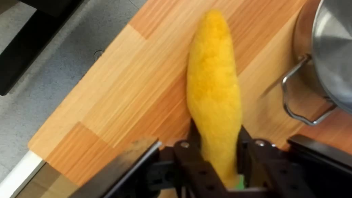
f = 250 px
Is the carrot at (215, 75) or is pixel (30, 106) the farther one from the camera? pixel (30, 106)
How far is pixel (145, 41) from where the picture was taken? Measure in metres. 0.174
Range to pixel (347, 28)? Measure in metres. 0.166
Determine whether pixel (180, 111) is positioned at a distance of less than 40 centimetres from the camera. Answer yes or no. Yes.
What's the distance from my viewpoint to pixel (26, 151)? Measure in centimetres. 75.8
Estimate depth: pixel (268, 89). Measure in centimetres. 18.8
